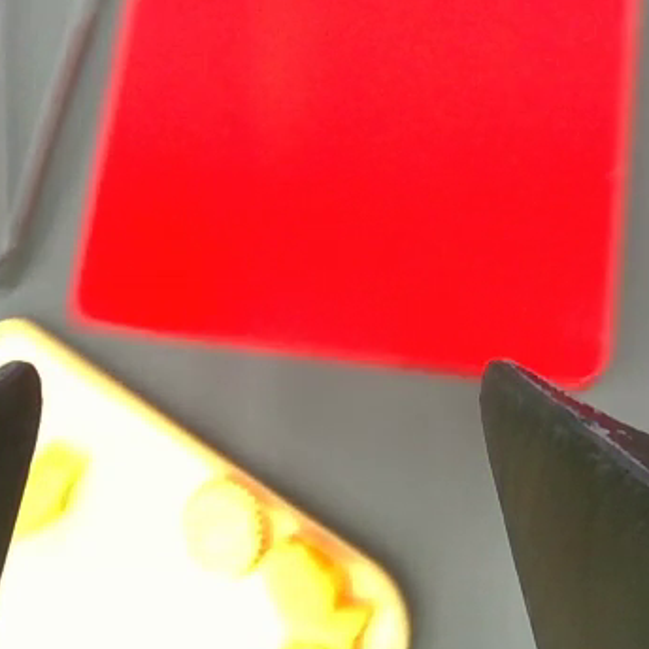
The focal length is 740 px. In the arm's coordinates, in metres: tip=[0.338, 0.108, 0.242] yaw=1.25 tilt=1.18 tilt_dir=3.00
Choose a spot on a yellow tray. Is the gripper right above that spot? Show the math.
Yellow tray: at (112, 629)
Where the gripper would land: (446, 439)
Gap right in the picture ≈ -0.184 m
Gap up in the picture ≈ -0.098 m
Picture right, in the arm's axes = (cos(yaw), sin(yaw)) = (cos(1.25), sin(1.25)) = (0.315, 0.949)
Picture up, in the arm's axes = (-sin(yaw), cos(yaw)) = (-0.949, 0.315)
Move = gap right × picture right + gap up × picture up = -0.184 × (0.315, 0.949) + (-0.098) × (-0.949, 0.315) = (0.035, -0.205) m
New position = tip + move = (0.338, 0.108) + (0.035, -0.205) = (0.373, -0.097) m
Distance to move = √(0.035² + (-0.205)²) = 0.208 m
Lined up (within 0.02 m)? 0.208 ≥ 0.02, so no
